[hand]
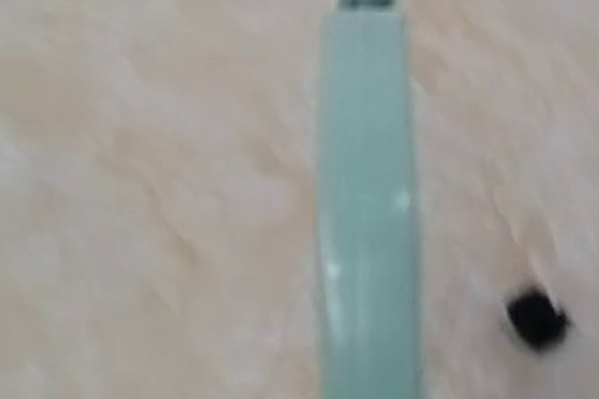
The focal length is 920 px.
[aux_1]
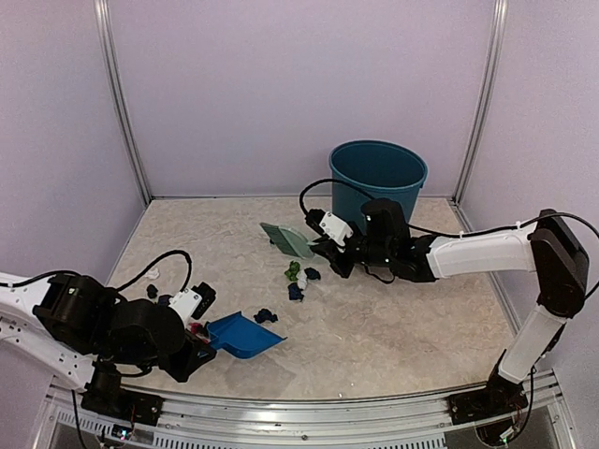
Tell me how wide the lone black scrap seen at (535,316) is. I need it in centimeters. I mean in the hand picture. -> My estimate is 1.7 centimetres.
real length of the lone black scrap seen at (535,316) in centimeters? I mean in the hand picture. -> About 2.5 centimetres, I think.
